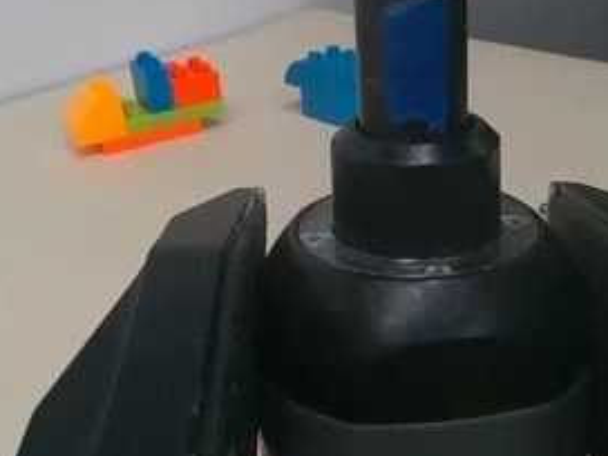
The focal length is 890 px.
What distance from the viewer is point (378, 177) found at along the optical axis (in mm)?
81

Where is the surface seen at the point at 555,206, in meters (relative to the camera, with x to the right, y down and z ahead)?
(0.026, -0.002, 0.092)

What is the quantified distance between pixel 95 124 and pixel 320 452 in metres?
0.52

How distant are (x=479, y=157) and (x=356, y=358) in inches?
0.82

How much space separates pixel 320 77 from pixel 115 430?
54.4 cm

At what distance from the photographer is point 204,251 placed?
0.08 meters

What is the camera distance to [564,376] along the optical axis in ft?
0.27

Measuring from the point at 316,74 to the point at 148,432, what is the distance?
54.8 cm

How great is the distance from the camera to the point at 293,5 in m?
0.91

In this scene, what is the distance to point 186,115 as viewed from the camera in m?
0.60

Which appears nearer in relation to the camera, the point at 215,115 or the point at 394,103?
the point at 394,103

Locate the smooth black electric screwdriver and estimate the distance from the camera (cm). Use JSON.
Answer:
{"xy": [425, 445], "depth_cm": 7.9}

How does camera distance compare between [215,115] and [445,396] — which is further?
[215,115]

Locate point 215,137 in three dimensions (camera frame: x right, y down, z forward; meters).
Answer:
(-0.056, -0.061, 0.591)

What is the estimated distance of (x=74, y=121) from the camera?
22.96 inches

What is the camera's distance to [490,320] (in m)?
0.08

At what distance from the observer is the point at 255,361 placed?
8.6 cm
